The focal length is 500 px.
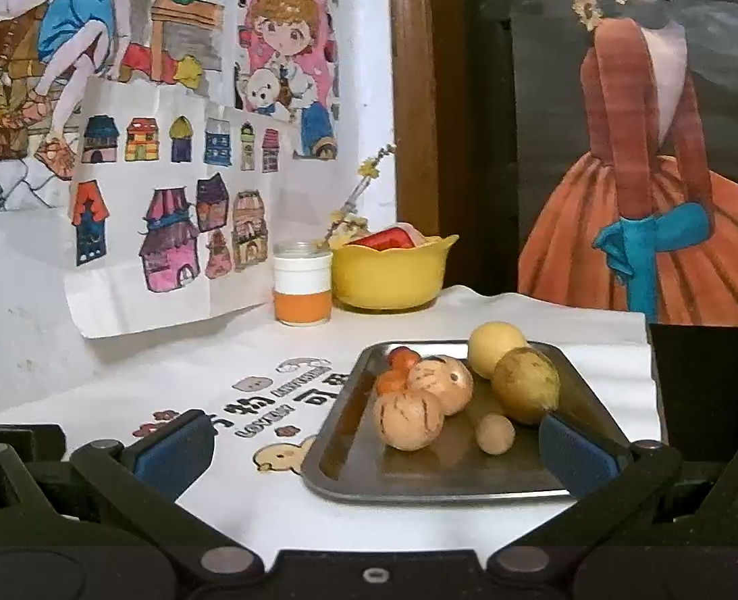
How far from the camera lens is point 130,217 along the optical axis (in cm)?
47.5

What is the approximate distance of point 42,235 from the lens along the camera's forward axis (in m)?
0.392

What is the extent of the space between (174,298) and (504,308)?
1.530ft

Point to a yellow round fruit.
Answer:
[496, 349]

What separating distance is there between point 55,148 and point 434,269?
20.64 inches

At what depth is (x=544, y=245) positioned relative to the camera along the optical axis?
39.42 inches

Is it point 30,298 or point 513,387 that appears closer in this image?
point 513,387

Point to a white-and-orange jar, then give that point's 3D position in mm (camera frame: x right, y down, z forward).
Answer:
[302,283], at (-88, -22, 667)

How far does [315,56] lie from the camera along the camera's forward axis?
744 millimetres

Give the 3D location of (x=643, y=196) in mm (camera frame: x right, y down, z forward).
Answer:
(550, -207, 892)

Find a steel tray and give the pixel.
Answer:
(418, 479)

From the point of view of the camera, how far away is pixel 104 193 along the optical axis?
44.7 cm

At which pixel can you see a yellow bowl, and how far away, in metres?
(390, 270), 0.696 metres

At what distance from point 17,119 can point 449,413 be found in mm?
450

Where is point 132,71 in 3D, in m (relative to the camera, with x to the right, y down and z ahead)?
(-0.252, -0.241, 0.455)

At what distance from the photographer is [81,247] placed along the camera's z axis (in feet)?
1.419

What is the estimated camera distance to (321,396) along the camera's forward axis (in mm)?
440

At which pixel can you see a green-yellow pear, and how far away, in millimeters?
(526, 384), 350 millimeters

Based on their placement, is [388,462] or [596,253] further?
[596,253]

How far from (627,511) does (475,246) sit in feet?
3.324

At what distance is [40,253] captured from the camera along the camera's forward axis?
392mm

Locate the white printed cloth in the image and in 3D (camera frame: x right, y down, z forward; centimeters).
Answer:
(302, 340), at (-8.1, 4.9, 61.9)

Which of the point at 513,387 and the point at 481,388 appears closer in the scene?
the point at 513,387
